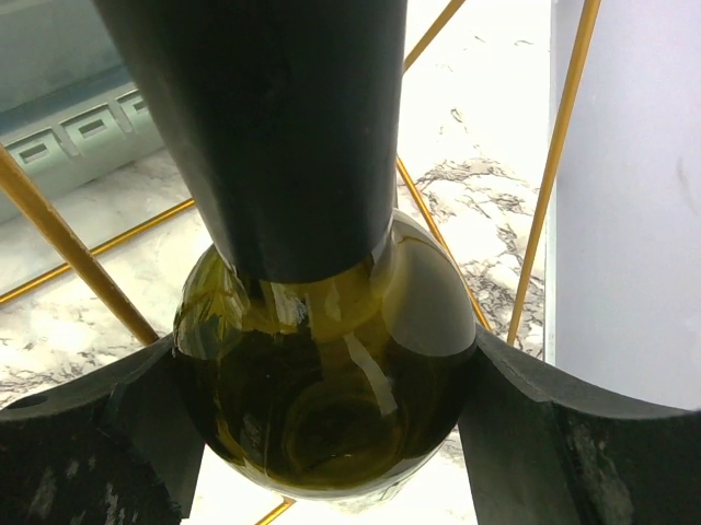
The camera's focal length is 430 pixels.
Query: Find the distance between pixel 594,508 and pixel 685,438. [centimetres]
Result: 2.5
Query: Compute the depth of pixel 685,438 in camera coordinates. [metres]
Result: 0.043
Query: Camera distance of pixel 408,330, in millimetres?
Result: 95
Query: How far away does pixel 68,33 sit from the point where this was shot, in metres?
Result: 0.125
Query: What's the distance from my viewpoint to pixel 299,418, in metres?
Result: 0.092
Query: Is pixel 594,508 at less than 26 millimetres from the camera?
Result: No
